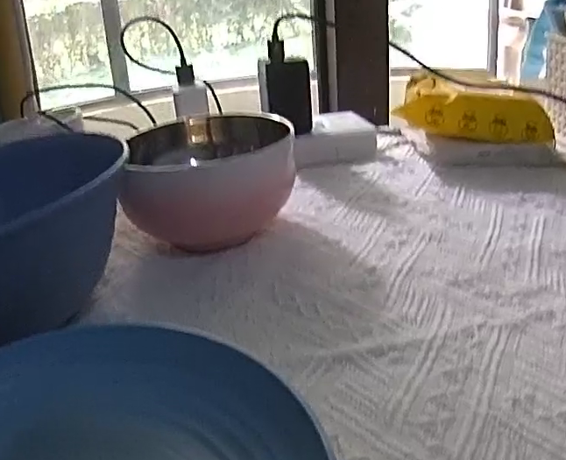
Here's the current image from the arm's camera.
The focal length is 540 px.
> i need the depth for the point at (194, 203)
11.8 inches
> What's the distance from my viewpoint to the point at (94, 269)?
10.3 inches
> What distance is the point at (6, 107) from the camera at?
18.8 inches
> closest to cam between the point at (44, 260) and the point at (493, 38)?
the point at (44, 260)
